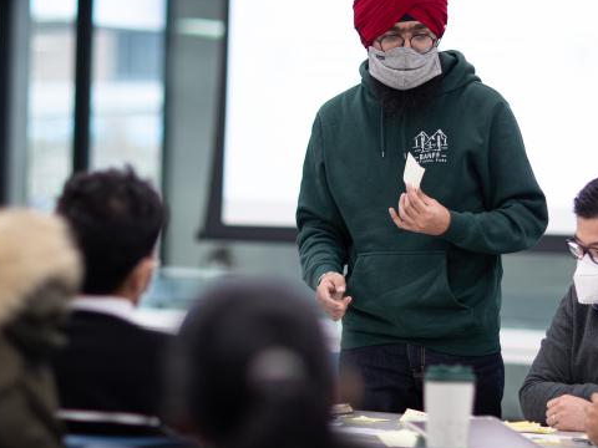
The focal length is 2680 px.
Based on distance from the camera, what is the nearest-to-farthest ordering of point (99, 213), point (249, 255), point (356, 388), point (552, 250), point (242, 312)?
point (242, 312)
point (99, 213)
point (356, 388)
point (552, 250)
point (249, 255)

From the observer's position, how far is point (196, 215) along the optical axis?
45.6ft

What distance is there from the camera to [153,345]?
443 centimetres

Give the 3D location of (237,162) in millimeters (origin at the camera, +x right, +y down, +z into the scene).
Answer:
(-278, -278, 12102)

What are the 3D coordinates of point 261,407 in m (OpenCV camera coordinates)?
(-0.04, 0.19, 2.77)

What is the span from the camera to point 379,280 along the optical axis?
21.3ft

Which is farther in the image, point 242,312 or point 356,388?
point 356,388

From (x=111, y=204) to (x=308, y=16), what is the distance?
7286 mm

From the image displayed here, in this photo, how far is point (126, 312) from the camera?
4.50m

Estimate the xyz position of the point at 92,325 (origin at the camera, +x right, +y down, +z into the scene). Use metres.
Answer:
(-0.34, 0.17, 4.46)

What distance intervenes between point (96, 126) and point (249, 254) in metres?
1.13

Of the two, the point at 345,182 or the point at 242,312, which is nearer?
the point at 242,312

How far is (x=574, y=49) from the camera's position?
35.6ft

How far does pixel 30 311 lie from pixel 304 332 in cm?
113

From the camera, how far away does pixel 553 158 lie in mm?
10869

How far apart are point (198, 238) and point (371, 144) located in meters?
5.37

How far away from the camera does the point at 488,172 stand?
21.7ft

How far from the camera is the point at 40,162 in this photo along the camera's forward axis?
1422cm

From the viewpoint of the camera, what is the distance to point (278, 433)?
108 inches

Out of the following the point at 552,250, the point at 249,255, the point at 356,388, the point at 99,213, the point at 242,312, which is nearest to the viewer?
the point at 242,312

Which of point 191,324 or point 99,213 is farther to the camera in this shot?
point 99,213

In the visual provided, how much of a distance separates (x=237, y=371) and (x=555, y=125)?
26.8ft

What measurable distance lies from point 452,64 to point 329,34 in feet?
16.3
